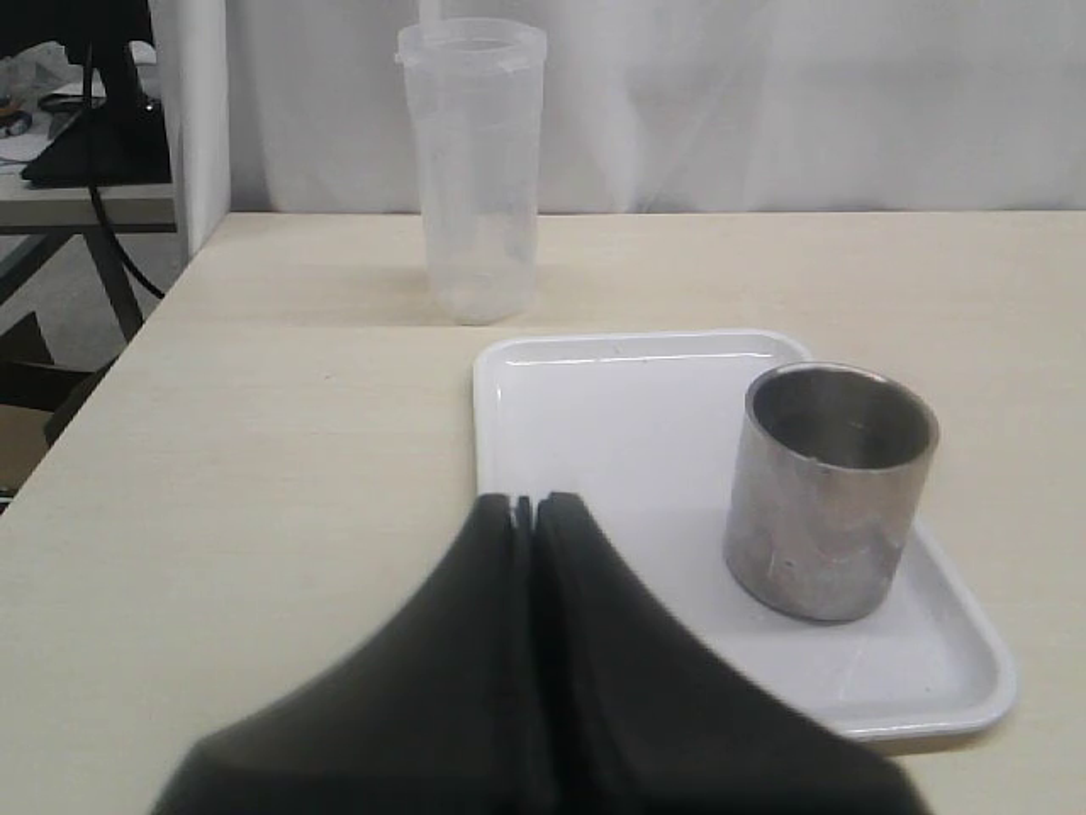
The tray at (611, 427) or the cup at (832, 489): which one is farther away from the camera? the tray
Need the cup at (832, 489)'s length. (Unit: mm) approximately 105mm
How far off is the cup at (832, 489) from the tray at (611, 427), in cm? approximately 15.2cm
